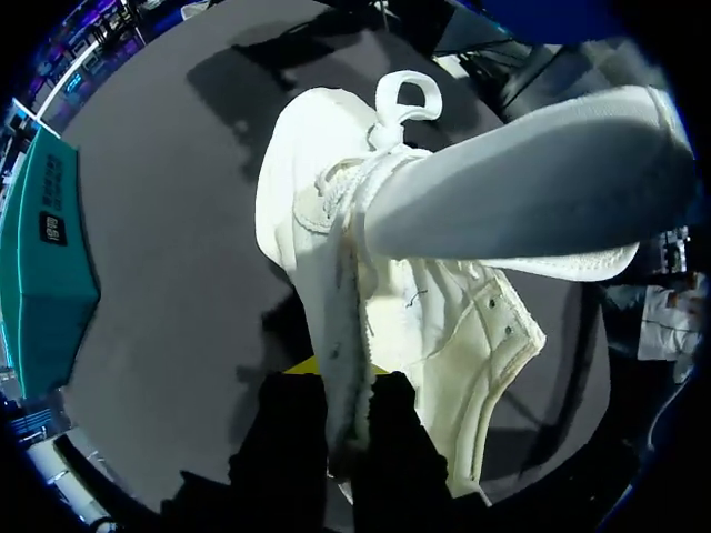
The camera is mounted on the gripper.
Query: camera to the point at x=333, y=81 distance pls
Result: Close to 23.3 cm.
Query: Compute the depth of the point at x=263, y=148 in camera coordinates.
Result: That's 21.6 cm.
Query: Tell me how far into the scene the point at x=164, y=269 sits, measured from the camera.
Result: 19.3 cm or so.
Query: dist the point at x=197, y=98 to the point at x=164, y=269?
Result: roughly 23.9 cm
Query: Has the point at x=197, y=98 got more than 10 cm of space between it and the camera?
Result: Yes
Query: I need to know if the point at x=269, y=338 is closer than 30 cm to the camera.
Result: Yes
